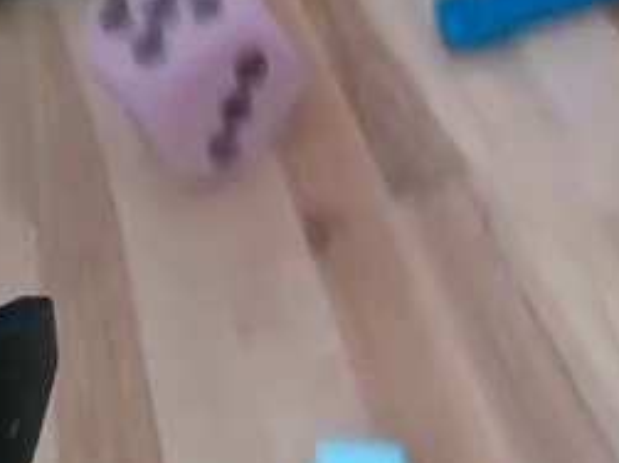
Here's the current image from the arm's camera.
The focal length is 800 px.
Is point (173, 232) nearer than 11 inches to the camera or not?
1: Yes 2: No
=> 2
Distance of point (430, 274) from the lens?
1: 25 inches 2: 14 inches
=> 2
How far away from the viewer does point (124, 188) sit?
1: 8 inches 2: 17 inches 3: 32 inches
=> 2
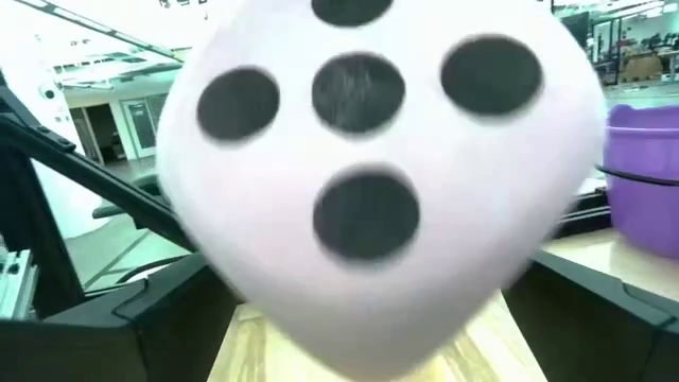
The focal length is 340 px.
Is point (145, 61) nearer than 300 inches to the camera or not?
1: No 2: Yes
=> 2
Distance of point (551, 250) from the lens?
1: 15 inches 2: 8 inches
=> 1
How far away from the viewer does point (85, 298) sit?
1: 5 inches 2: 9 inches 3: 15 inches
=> 3
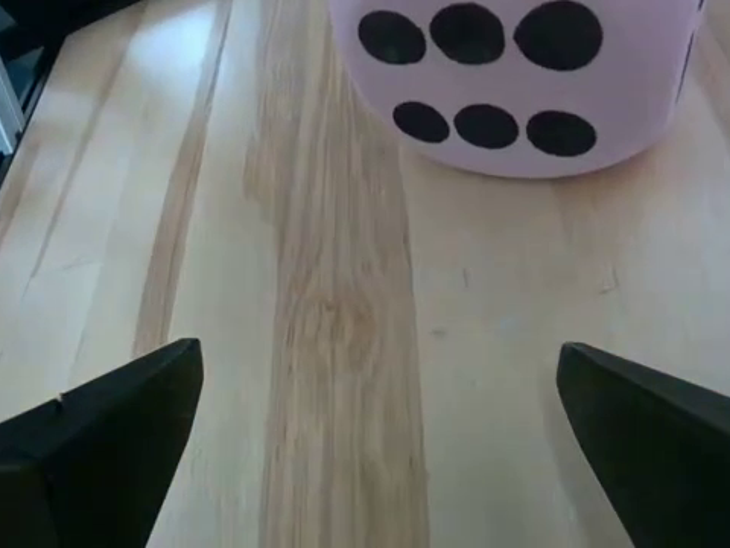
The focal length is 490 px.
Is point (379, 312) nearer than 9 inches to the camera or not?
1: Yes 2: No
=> 1
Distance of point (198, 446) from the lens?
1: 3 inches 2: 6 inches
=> 2
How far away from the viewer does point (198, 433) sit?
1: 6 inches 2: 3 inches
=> 1
